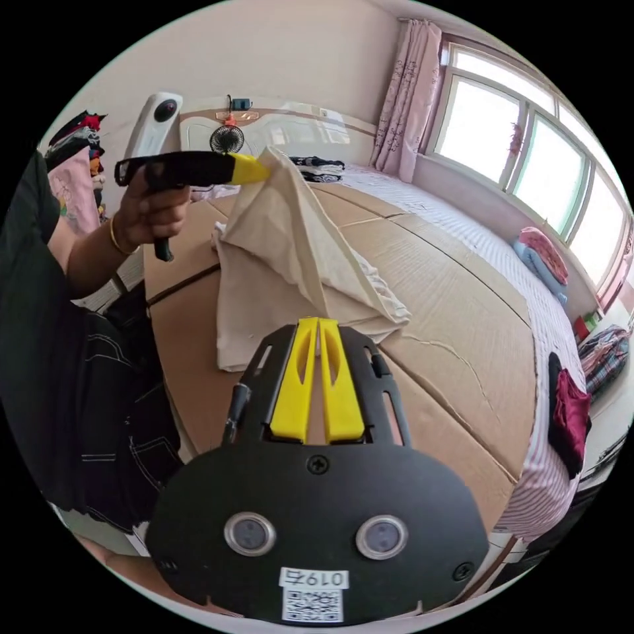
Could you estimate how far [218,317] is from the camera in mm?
301

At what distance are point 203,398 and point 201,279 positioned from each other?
0.278 m

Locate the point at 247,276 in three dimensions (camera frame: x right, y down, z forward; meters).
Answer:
(-0.147, -0.098, 0.359)

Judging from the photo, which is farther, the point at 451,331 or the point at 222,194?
the point at 222,194

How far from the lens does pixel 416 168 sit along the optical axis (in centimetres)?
179.1

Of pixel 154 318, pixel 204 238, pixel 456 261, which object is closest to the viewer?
pixel 154 318

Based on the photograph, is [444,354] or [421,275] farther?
[421,275]

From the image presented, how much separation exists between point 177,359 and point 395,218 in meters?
0.978

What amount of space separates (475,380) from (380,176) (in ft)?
7.933

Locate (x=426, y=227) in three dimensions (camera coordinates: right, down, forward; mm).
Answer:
(548, -494, 789)

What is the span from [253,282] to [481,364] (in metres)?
0.532

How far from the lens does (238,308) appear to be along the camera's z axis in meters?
0.317

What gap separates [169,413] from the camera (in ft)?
0.706

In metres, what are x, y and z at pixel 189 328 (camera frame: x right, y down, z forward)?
(-0.243, 0.008, 0.298)

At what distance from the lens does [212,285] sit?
1.204 feet

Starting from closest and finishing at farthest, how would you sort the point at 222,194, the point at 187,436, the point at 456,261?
the point at 187,436 → the point at 456,261 → the point at 222,194

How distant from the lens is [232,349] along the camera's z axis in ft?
0.884

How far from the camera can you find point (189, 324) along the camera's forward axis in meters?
0.304

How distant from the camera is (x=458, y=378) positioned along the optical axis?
301mm

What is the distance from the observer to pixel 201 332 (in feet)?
0.978

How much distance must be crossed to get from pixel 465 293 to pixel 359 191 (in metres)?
0.978

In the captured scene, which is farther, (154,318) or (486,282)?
(486,282)

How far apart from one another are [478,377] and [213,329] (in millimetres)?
542
